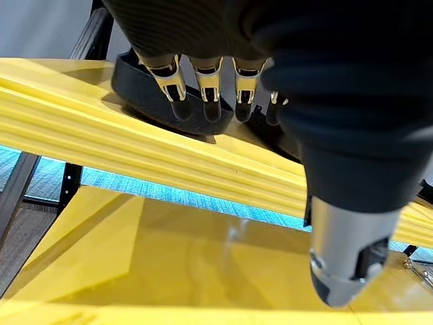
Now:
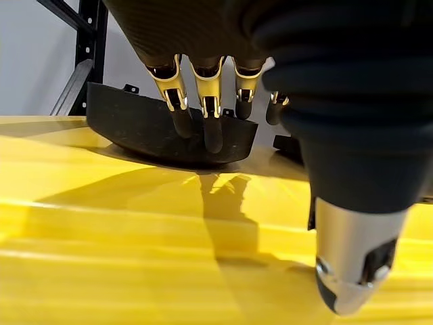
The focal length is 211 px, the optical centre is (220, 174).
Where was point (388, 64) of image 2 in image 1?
on the gripper
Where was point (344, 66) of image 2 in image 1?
on the gripper
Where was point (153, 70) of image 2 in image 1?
on the gripper
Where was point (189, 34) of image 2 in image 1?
on the gripper
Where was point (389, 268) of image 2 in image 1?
on the gripper
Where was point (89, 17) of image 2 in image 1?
out of view
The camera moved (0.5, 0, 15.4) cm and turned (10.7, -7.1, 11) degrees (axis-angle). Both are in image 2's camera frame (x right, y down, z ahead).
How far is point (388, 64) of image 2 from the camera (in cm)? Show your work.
Same point in image 1: it moves with the camera, so can't triangulate
Depth ≈ 4.3 cm
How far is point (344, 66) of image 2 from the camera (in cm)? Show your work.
Same point in image 1: it moves with the camera, so can't triangulate
Depth ≈ 4.6 cm
